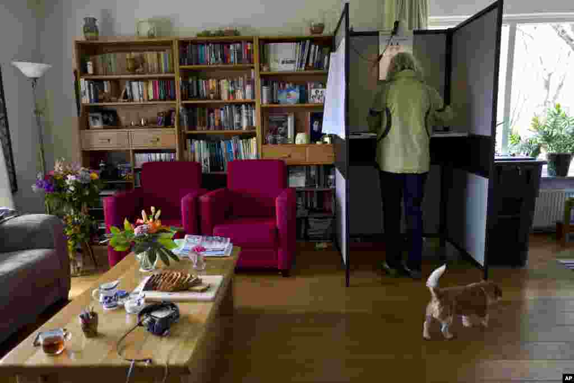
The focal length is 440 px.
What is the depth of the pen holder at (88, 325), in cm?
165.7
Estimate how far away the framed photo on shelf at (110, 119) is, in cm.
445.3
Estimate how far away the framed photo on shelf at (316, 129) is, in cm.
434.8
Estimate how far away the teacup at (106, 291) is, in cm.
195.6
